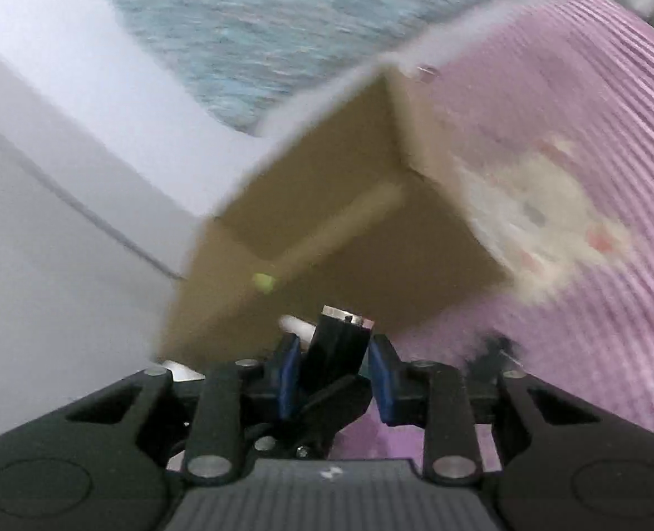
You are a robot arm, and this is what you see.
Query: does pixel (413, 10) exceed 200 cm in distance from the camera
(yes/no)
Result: no
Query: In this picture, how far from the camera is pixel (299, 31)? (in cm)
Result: Its depth is about 129.9 cm.
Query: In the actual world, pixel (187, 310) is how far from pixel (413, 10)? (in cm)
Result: Looks like 126.3 cm.
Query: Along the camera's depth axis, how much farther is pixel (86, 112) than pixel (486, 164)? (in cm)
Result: Close to 66.0 cm.
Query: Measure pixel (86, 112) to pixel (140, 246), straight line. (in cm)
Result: My estimate is 50.0 cm.
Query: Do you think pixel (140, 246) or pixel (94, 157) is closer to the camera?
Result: It's pixel (94, 157).
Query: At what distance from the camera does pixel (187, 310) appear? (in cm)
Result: It's about 46.1 cm away.
